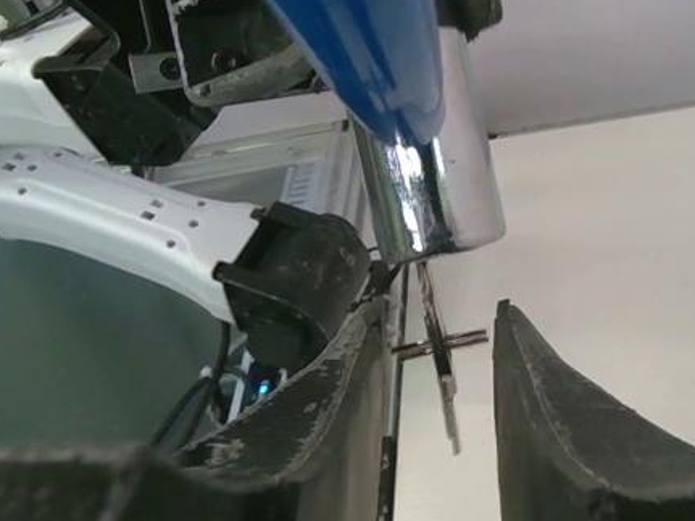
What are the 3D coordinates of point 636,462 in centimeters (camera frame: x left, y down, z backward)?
(-2.9, 2.1, -6.8)

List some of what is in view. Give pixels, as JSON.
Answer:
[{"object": "key", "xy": [441, 365]}]

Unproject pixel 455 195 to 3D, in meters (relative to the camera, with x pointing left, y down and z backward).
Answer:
(-0.019, -0.011, -0.117)

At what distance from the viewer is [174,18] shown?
17.7cm

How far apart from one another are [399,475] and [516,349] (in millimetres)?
376

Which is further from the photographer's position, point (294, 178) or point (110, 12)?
point (294, 178)

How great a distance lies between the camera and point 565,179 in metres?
0.587

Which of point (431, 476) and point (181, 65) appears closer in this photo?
point (181, 65)

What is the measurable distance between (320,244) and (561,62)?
1.192ft

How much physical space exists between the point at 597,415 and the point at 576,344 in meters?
0.417

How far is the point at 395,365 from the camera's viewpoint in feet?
1.712

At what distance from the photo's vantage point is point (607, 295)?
49.7 cm

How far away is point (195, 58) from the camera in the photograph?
181mm

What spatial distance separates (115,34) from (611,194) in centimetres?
41.6

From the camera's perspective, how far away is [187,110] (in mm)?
306

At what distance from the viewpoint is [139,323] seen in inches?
25.27

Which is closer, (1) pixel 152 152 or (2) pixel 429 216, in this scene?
(2) pixel 429 216

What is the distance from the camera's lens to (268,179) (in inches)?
28.20
